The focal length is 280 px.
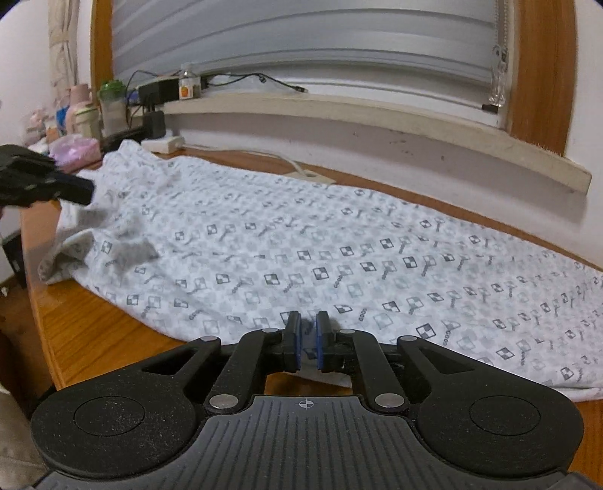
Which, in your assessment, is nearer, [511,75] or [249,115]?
[511,75]

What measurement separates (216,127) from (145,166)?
0.596 feet

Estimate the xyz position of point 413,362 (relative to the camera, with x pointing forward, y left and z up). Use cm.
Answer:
(7.3, -3.0, -3.2)

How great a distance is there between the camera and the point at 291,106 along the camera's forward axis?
0.371 m

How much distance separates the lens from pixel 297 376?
132mm

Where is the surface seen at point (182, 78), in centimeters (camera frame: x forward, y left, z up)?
(47.9, 27.5, 37.7)

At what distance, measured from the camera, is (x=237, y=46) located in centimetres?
48.0

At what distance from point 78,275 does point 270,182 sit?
0.838 ft

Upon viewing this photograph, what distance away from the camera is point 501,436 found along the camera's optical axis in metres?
0.039

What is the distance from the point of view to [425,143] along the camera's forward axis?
1.091 ft

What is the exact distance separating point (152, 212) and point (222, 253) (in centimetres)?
12.7

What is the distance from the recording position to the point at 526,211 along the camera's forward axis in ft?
0.931

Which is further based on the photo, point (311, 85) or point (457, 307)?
point (311, 85)

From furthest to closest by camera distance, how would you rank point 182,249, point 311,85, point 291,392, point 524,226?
point 311,85
point 524,226
point 182,249
point 291,392

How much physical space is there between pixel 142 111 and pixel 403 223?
709 millimetres

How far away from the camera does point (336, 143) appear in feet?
1.337

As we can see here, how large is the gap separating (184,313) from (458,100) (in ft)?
1.489

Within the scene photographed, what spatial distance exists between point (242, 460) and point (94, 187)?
0.280m

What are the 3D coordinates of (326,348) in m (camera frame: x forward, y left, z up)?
(0.102, -0.006, -0.036)

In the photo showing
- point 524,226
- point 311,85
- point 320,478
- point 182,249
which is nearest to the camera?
point 320,478

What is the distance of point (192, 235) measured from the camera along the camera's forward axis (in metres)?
0.241

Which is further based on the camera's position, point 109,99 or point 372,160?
point 109,99

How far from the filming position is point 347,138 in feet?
1.294
